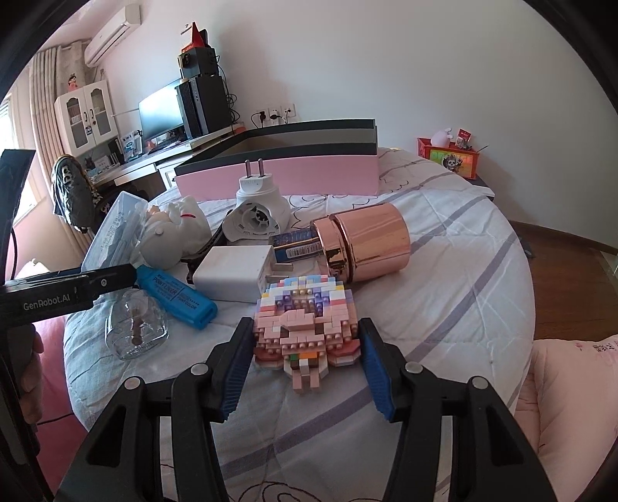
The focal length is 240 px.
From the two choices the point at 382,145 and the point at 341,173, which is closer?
the point at 341,173

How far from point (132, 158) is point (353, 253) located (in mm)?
2437

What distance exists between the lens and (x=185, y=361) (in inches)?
4.62

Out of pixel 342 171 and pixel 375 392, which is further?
pixel 342 171

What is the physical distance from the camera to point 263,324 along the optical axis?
107mm

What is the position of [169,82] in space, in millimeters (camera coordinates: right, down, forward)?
(-1042, -1407, 1203)

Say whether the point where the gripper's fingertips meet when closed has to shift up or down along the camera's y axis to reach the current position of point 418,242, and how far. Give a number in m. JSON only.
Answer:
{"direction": "up", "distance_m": 0.054}

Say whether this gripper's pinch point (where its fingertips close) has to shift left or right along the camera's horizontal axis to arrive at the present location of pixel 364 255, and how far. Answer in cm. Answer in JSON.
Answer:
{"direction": "right", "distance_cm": 3.2}

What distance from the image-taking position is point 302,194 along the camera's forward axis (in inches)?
10.69

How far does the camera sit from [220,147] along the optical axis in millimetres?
388

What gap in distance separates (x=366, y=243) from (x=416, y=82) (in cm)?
141.6

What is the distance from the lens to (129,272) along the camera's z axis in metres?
0.142

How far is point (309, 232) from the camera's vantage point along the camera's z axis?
0.181 m

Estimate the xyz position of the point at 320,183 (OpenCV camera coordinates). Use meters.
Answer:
(0.018, -0.091, 0.256)

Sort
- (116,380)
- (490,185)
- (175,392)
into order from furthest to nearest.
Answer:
(490,185)
(116,380)
(175,392)

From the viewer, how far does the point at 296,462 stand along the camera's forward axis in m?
0.073

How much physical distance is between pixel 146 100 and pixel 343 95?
56.52 inches

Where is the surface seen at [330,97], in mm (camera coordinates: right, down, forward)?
(151, -975, 1131)

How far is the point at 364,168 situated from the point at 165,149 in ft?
4.570

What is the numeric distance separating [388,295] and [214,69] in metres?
1.620

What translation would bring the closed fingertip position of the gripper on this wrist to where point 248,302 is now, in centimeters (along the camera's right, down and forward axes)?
(-3.7, -1.2, 2.1)

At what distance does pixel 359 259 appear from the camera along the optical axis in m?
0.129

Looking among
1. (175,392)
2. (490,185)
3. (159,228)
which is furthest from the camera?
(490,185)

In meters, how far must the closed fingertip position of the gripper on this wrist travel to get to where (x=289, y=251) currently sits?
0.066

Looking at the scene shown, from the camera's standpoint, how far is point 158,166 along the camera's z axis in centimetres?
108.5

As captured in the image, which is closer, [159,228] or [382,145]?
[159,228]

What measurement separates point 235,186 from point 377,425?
293mm
